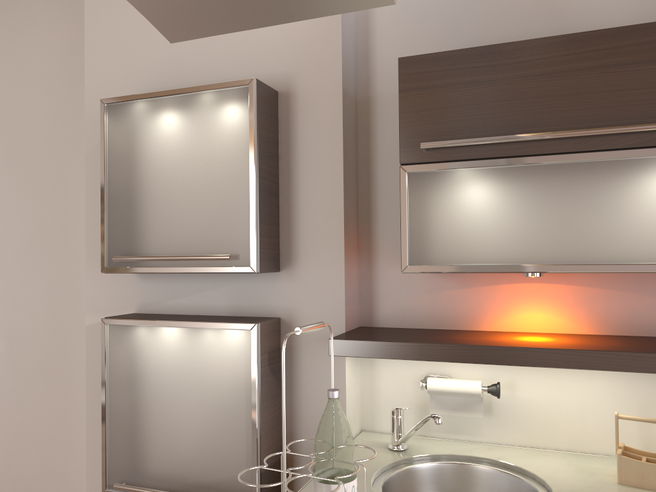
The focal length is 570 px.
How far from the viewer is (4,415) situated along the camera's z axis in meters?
2.52

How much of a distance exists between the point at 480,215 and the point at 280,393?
0.87 metres

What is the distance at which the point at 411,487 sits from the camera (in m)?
1.63

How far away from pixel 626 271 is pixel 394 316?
0.74 meters

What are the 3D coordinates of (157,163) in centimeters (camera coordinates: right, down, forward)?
(-56, -27, 186)

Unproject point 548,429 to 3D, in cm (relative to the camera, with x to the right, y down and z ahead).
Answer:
(66, 55, 171)

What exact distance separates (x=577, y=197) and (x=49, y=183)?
2.09 meters

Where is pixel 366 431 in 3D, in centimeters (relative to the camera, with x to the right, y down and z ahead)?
(13, 63, 192)

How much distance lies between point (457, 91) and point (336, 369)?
2.98 ft

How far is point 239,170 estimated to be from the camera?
5.76 ft

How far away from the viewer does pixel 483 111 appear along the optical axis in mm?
1490

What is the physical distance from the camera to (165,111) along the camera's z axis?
186cm

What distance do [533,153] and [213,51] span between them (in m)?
1.15

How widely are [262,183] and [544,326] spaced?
0.97 metres

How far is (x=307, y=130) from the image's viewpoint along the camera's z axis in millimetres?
1849

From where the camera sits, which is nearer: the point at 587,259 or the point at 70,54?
the point at 587,259

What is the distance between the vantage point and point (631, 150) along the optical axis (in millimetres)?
1364

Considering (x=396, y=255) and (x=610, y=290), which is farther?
(x=396, y=255)

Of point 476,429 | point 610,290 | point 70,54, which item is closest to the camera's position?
point 610,290

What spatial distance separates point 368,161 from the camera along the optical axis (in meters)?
1.93

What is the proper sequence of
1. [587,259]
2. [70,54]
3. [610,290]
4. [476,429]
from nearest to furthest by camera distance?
[587,259] < [610,290] < [476,429] < [70,54]

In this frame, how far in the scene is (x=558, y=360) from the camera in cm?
143

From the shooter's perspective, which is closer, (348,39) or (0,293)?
(348,39)
